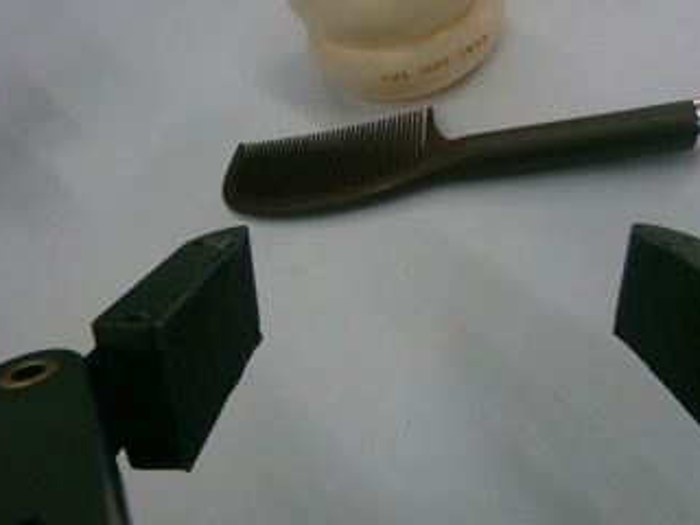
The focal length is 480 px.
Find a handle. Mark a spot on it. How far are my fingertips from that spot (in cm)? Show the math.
Where the fingertips would meet: pixel (441, 289), depth ≈ 11.2 cm
Handle: pixel (663, 127), depth ≈ 17.8 cm
Forward = object depth - fingertip depth = 17.8 - 11.2 = 6.6 cm
Right of the fingertips ≈ 8.9 cm
Down from the fingertips ≈ -5.7 cm
Straight-line distance = √(forward² + right² + down²) = √(6.6² + 8.9² + (-5.7)²) = 12.5 cm
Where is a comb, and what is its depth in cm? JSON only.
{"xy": [342, 169], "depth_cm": 22.2}
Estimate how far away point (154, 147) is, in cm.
27.1
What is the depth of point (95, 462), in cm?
5.2
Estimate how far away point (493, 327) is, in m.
0.172
